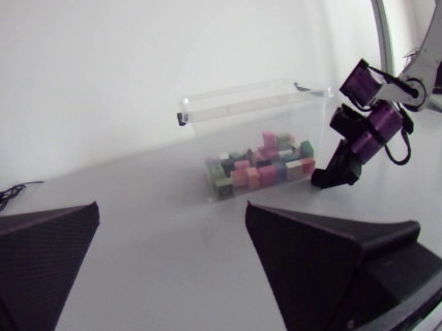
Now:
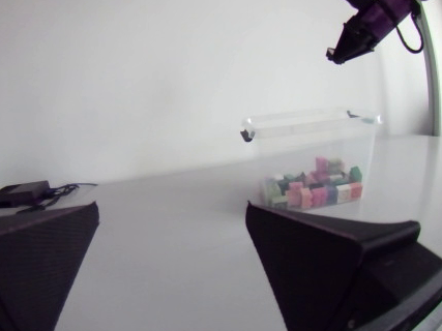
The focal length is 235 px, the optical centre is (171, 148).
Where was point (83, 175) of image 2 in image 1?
[28, 174]
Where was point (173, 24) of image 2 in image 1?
[104, 5]
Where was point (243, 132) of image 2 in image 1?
[179, 115]
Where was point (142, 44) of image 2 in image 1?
[73, 30]
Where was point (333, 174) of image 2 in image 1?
[283, 149]
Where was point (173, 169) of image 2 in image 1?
[116, 155]
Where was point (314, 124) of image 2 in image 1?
[255, 102]
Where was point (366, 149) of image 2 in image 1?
[316, 123]
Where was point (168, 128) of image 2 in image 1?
[106, 115]
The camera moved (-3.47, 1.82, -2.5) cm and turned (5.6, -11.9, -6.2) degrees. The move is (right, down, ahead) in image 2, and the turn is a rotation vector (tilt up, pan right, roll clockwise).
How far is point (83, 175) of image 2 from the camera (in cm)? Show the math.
Same point in image 1: (28, 174)
Lens distortion: too large to triangulate
Depth by eye ~ 83.4 cm
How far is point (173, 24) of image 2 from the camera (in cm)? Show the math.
Same point in image 1: (104, 5)
Lens distortion: too large to triangulate
Depth by eye ~ 71.2 cm
